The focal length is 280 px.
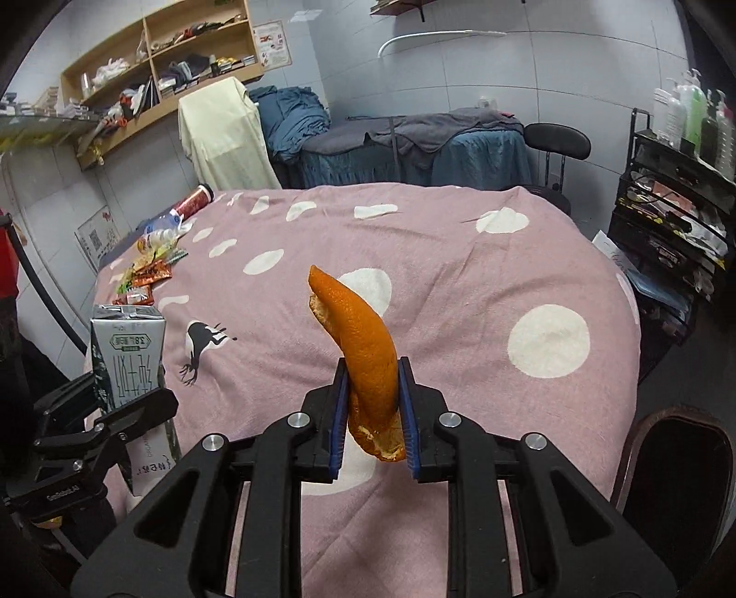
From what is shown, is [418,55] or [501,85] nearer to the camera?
[501,85]

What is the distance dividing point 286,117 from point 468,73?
150.8cm

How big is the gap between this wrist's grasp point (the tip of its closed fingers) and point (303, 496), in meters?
0.10

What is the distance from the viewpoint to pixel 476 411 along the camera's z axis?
0.18m

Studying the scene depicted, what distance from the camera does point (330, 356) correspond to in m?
0.27

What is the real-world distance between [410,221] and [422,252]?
0.08 meters

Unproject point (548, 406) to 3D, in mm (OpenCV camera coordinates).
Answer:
(115, 72, 150)

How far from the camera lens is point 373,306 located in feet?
0.95

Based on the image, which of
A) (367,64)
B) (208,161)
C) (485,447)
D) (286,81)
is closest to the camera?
(485,447)

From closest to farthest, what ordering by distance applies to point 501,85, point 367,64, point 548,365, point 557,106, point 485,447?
point 485,447, point 548,365, point 557,106, point 501,85, point 367,64

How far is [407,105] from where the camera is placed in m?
1.61

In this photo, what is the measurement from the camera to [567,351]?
0.17m

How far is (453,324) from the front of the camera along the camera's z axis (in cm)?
24.0

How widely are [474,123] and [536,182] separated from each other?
0.45 m

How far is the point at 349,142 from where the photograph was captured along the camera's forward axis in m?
1.17

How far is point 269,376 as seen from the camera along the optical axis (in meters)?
0.24

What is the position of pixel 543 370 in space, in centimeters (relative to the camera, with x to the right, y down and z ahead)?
(12.1, 5.2, 17.0)

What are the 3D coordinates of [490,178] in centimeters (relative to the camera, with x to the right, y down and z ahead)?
(43.1, -43.8, 92.1)

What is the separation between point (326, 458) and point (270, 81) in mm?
3167

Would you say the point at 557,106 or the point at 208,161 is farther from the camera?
the point at 208,161

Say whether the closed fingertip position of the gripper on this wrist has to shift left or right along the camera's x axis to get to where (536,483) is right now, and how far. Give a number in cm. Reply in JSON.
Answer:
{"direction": "right", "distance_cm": 3.8}

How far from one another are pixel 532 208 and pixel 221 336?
39.7cm

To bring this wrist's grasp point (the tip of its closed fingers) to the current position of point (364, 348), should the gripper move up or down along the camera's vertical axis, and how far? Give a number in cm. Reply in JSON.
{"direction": "up", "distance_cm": 1.8}

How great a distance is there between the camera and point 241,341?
0.27m

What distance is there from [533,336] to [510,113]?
1.30m

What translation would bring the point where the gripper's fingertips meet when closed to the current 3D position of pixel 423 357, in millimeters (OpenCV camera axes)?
(43, 17, 117)

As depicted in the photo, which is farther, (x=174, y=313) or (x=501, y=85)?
(x=501, y=85)
